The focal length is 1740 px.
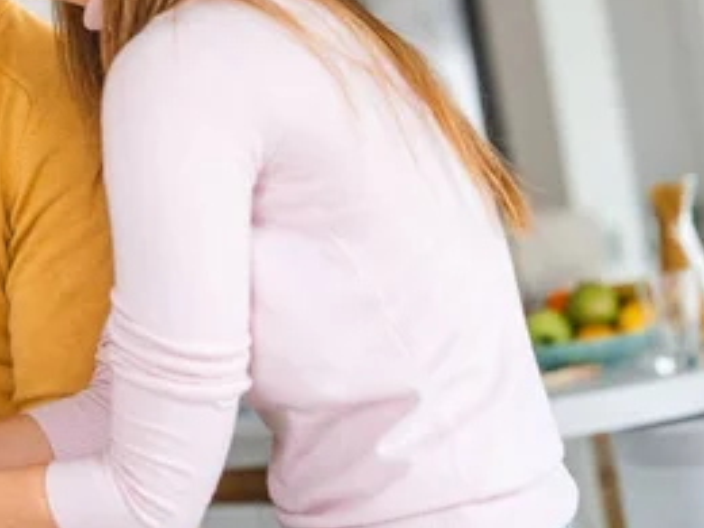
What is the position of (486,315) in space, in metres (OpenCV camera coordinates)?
(0.09, 0.04, 1.22)

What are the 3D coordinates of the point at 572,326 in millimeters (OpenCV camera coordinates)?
(398, 111, 3199)

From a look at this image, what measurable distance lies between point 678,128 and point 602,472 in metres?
6.12

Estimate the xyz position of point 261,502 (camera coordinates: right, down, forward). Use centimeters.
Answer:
(-14, 37, 276)

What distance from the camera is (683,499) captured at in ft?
7.49

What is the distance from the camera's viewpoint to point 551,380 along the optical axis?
2.66m

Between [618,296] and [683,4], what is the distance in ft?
21.2

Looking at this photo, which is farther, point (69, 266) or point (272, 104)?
point (69, 266)

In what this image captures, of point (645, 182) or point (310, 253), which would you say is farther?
point (645, 182)

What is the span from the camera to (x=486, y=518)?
3.94ft

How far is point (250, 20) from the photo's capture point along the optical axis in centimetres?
115

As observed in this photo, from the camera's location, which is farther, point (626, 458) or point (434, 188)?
point (626, 458)

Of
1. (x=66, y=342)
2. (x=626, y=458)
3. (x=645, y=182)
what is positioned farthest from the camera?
(x=645, y=182)

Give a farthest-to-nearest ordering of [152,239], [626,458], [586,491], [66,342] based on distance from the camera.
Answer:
[586,491] > [626,458] > [66,342] > [152,239]

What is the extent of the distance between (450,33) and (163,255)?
368 inches

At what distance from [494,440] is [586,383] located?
54.5 inches

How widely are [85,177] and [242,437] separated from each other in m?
1.52

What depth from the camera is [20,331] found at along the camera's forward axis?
1.35 m

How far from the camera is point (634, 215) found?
8726mm

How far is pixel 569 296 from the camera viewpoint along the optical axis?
326 centimetres

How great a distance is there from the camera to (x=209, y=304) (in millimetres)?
1105

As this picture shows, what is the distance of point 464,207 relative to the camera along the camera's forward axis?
48.5 inches

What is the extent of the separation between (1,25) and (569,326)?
1.88 m
